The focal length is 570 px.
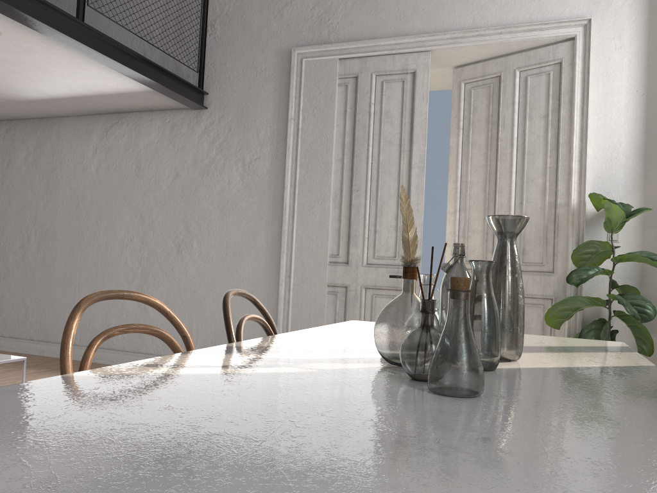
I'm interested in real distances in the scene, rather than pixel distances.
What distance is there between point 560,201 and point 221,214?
2.86 m

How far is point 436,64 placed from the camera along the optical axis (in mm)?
4890

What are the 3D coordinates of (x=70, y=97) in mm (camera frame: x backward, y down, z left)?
(-5163, -1398, 2344)

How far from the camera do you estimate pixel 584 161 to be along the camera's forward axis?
409cm

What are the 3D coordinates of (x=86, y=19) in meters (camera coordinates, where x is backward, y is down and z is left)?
(-5.86, -2.39, 2.50)

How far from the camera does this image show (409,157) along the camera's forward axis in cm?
462

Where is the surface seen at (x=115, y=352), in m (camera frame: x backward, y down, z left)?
(-5.47, 0.97, 2.05)

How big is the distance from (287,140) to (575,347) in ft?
11.4

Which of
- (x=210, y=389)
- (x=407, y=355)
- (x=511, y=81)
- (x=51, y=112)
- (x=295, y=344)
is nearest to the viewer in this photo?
(x=210, y=389)

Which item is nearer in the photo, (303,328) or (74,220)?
(303,328)

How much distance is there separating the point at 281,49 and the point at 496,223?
4.02 m

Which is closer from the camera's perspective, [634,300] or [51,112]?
[634,300]

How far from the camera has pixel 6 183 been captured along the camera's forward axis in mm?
6132

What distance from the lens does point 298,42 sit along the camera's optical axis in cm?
499

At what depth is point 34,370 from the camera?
16.5 feet

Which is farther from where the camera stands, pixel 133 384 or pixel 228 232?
pixel 228 232

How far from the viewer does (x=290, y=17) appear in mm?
5029

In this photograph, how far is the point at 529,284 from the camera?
4.32 meters

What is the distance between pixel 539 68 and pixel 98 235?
4.30 metres

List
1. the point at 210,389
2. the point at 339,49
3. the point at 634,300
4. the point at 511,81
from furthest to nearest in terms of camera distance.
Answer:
the point at 339,49 → the point at 511,81 → the point at 634,300 → the point at 210,389

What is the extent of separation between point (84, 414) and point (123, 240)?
5068 millimetres

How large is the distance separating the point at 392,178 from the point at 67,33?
257 centimetres

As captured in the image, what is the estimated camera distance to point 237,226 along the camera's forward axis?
5106mm
